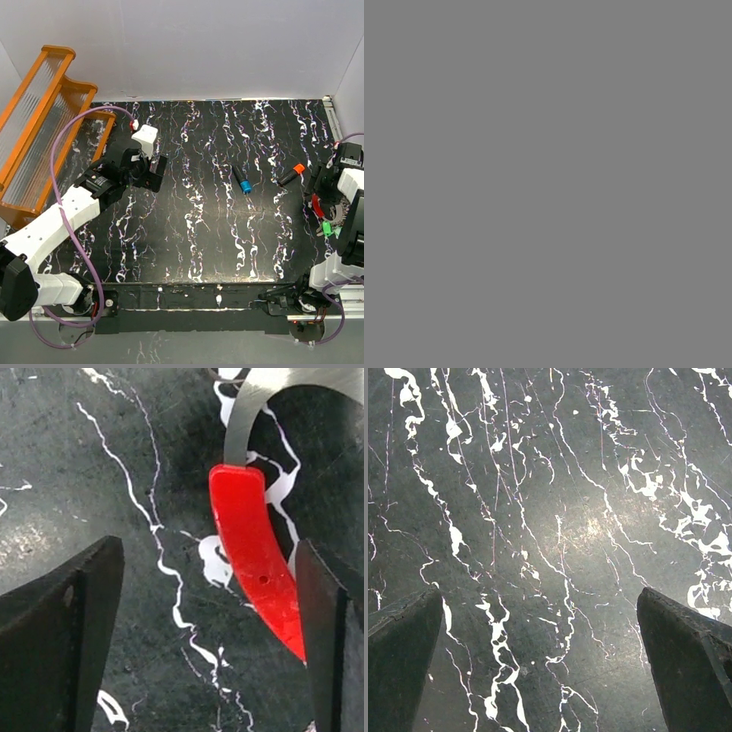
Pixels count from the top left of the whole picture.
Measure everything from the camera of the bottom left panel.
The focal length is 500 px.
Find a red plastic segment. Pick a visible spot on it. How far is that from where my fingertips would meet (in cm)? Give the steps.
Where the fingertips would meet: at (206, 547), depth: about 14.9 cm
Red plastic segment: at (256, 545), depth: about 16.2 cm
Ahead = object depth - fingertip depth = 16.2 - 14.9 = 1.3 cm
Right of the fingertips: about 1.6 cm
Down from the fingertips: about 0.1 cm
Total distance = sqrt(ahead^2 + right^2 + down^2) = sqrt(1.3^2 + 1.6^2 + 0.1^2) = 2.1 cm
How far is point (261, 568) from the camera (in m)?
0.165
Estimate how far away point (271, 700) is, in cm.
19.8
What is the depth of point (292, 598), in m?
0.168
